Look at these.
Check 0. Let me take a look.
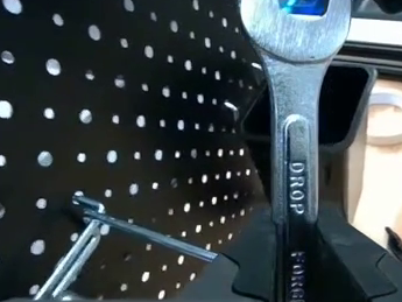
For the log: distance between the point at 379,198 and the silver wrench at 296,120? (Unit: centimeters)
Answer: 38.8 cm
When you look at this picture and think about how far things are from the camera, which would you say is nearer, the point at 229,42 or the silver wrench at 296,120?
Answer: the silver wrench at 296,120
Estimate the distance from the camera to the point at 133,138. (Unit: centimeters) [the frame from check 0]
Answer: 21.0 cm
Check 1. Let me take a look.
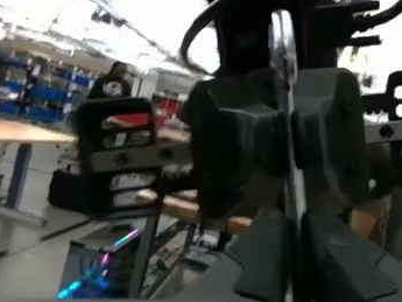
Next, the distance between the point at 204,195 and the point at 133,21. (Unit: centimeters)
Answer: 524.8 cm
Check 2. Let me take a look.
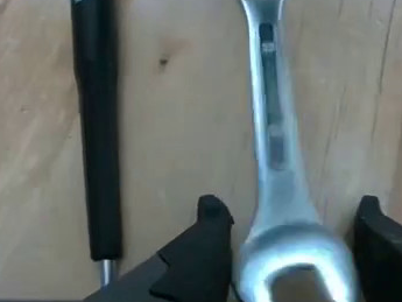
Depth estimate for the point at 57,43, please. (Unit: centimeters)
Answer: 12.7 cm
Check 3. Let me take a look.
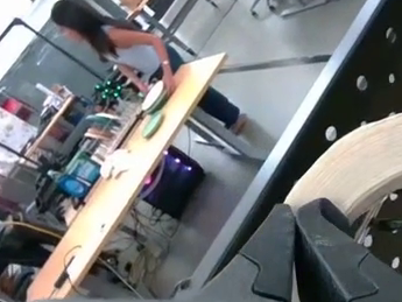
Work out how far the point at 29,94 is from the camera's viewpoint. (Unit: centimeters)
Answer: 385.3 cm
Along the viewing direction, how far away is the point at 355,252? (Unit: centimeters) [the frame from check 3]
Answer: 7.1 cm
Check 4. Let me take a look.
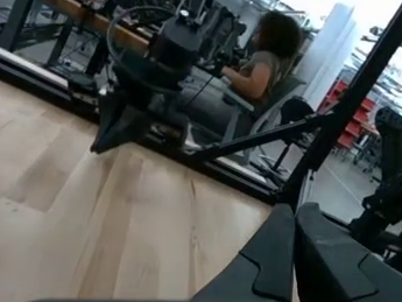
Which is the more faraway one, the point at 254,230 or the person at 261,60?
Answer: the person at 261,60
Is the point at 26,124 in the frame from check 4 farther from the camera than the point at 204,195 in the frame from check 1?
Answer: yes
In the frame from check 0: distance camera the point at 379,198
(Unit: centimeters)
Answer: 42.3 cm
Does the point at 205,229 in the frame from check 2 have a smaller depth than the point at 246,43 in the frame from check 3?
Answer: yes
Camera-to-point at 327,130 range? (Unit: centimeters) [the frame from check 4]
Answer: 76.7 cm
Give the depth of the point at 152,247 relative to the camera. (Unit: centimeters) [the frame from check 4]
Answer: 46.6 cm
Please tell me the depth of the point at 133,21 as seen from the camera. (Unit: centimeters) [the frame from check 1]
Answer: 506.1 cm
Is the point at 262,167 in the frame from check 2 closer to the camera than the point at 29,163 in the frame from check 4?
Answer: yes
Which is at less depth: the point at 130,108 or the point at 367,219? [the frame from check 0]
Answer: the point at 130,108
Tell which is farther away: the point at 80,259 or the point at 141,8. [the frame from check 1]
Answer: the point at 141,8
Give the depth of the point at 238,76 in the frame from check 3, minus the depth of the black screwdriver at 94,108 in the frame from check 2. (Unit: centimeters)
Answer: 371.1 cm
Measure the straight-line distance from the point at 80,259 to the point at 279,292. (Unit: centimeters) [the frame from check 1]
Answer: 221.1 cm
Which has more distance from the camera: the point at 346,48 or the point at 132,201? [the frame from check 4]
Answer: the point at 346,48
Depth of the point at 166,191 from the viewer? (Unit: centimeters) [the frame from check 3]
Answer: 304.4 cm
